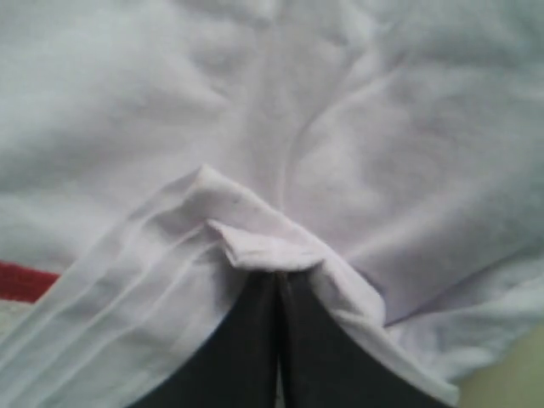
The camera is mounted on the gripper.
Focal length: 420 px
The surface at 209,275 has a depth from the camera of 0.128 metres.
The surface at 41,370 has a depth from the camera of 0.124 metres.
The camera is separated from the surface at 105,107 by 0.136 metres.
